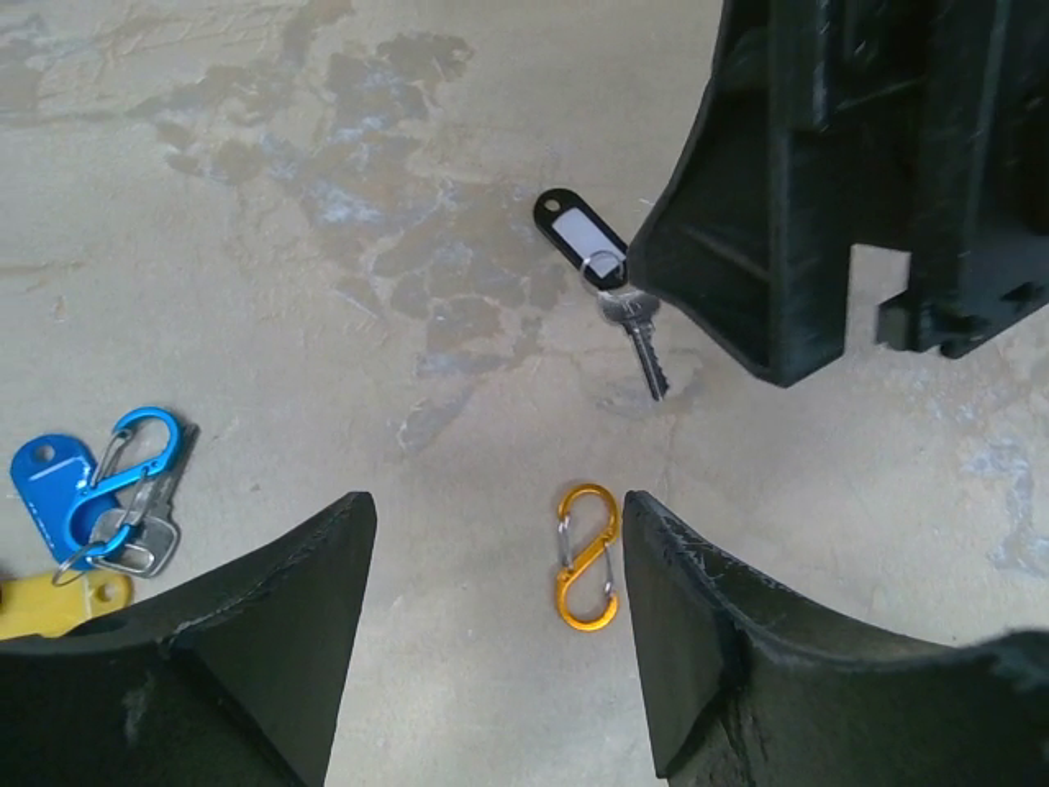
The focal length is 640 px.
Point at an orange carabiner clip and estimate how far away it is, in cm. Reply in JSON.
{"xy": [577, 564], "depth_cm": 23.0}
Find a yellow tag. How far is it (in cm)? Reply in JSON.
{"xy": [35, 607], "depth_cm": 20.2}
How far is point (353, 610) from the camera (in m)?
0.128
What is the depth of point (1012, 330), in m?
0.275
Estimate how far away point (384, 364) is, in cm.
23.5
